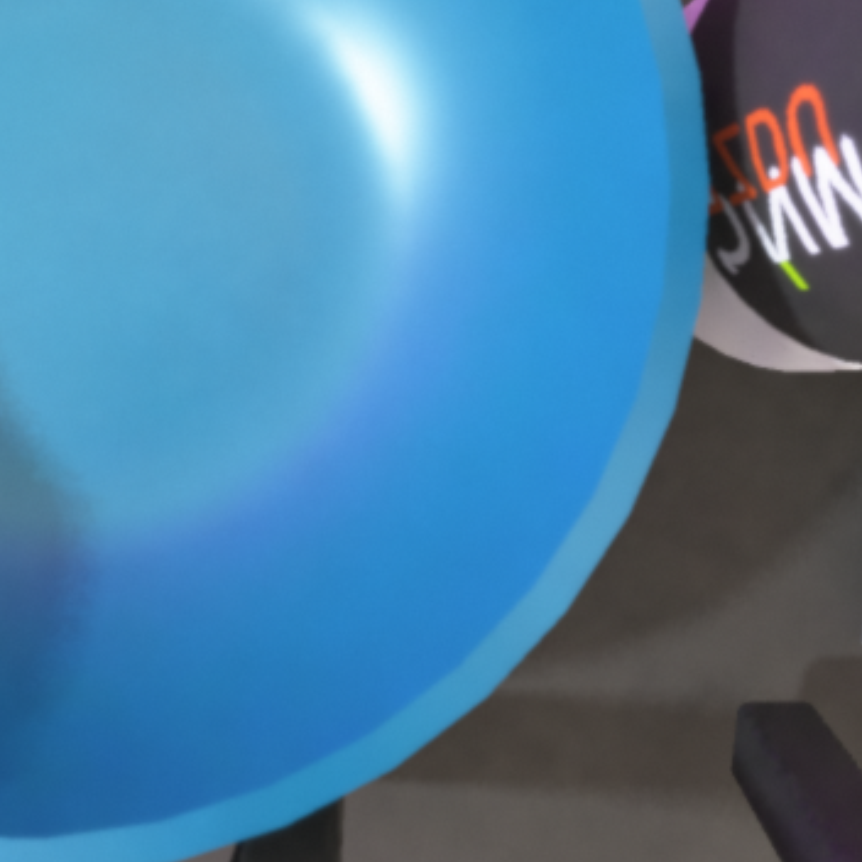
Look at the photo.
**Question:** For alignment with the bowl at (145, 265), how should the TCP move sideways and vertically in the tool frame? A rough figure will do.
**Answer:** Approximately 4 centimeters left and 4 centimeters up.

**Question:** Fingertip proximity: the point at (767, 686) or the point at (52, 248)?
**Answer:** It's the point at (767, 686) that's closer.

**Question:** How far back from the lens is the bowl? A rough figure will do.
**Answer:** Depth: 9 centimeters.

